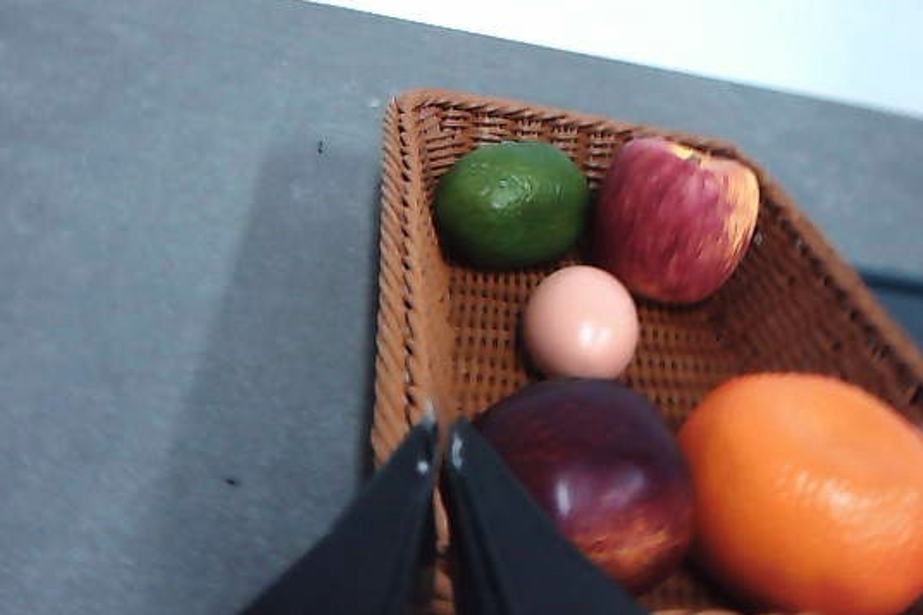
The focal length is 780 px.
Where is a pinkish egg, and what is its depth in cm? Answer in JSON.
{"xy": [581, 321], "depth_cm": 28.7}
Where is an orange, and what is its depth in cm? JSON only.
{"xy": [815, 493], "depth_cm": 21.1}
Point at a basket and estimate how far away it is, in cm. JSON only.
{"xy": [412, 293], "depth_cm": 24.9}
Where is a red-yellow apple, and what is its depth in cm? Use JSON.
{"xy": [679, 217], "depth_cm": 33.5}
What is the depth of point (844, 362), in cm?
30.2
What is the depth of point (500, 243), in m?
0.34
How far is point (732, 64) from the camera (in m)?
0.75
